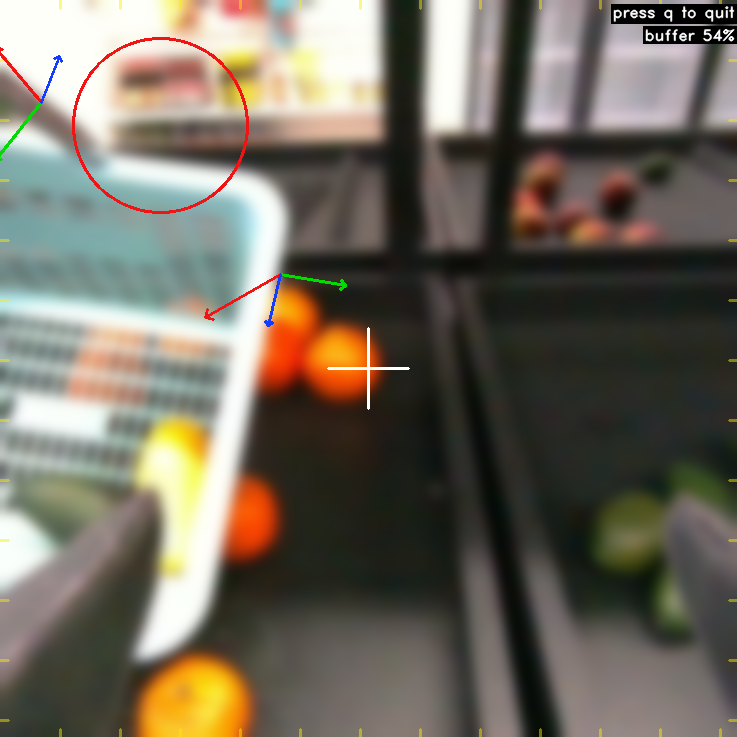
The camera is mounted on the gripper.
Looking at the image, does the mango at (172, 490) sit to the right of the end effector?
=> nope
